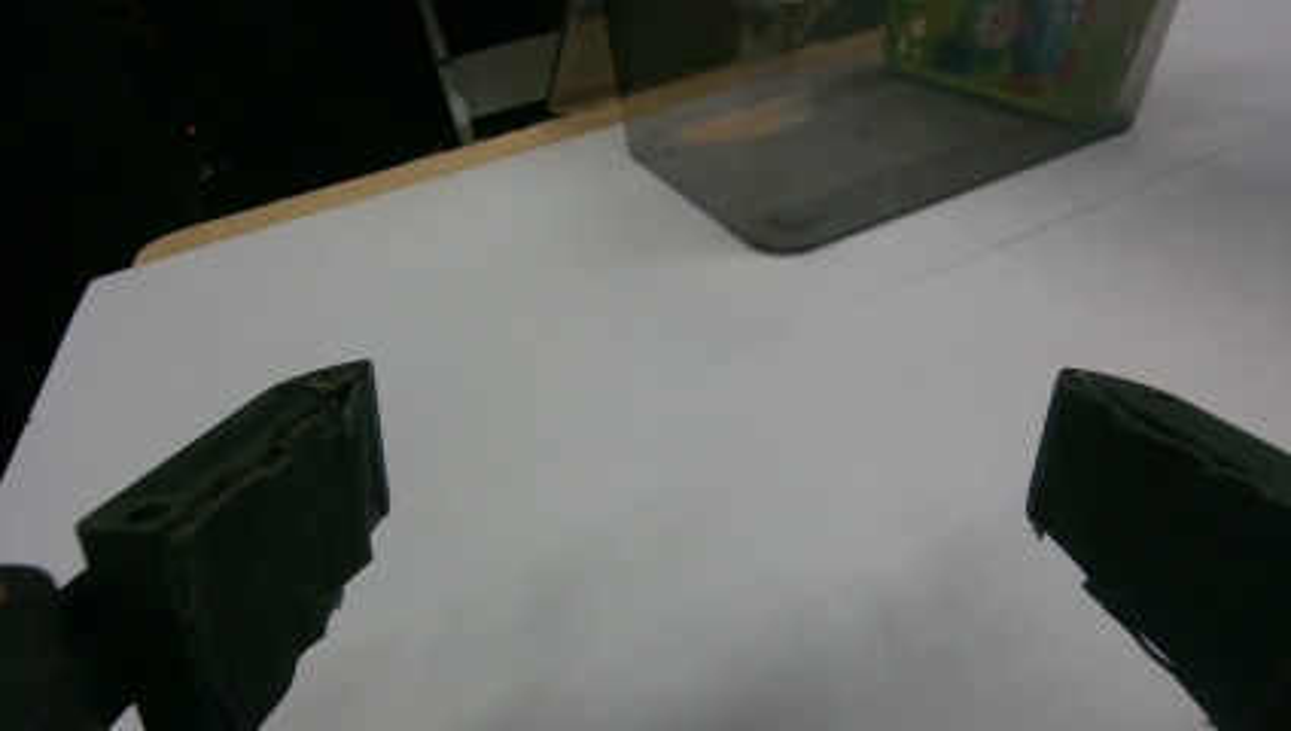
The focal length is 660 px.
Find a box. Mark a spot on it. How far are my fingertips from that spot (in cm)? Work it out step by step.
Where the fingertips would meet: pixel (702, 409), depth ~ 11.4 cm
Box: pixel (823, 114), depth ~ 24.6 cm
Forward = object depth - fingertip depth = 24.6 - 11.4 = 13.2 cm
Right of the fingertips ~ 5.7 cm
Down from the fingertips ~ -10.2 cm
Distance = sqrt(forward**2 + right**2 + down**2) = sqrt(13.2**2 + 5.7**2 + (-10.2)**2) = 17.6 cm
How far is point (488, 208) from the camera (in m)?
0.359
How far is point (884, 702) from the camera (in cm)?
14.2
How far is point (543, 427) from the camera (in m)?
0.222
